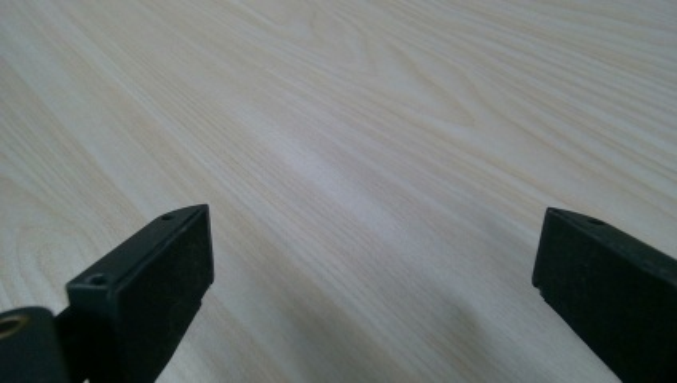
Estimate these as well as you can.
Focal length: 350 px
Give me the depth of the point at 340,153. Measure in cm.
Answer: About 15.6 centimetres.
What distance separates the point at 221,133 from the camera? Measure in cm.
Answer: It's 16.4 centimetres away.
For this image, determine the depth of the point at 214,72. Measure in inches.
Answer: Approximately 7.3 inches.
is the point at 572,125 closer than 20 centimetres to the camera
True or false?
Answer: True
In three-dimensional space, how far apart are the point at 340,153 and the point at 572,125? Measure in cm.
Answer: ~10.9 centimetres
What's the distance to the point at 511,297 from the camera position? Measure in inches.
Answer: It's about 4.8 inches away.
